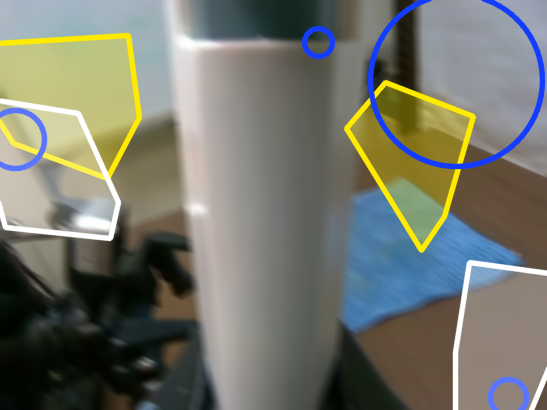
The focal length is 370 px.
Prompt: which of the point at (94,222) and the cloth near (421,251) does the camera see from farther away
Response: cloth near (421,251)

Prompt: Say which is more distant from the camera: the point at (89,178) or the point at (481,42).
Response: point at (89,178)

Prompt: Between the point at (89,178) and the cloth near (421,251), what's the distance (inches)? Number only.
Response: 47.2

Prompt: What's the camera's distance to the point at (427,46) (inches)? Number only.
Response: 32.7

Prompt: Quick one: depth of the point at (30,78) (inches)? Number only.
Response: 44.8

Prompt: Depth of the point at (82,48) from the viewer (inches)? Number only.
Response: 45.7

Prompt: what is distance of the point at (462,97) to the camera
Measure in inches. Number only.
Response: 30.3

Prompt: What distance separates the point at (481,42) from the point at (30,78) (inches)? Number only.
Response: 48.1

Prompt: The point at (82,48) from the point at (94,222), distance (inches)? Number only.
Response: 45.4

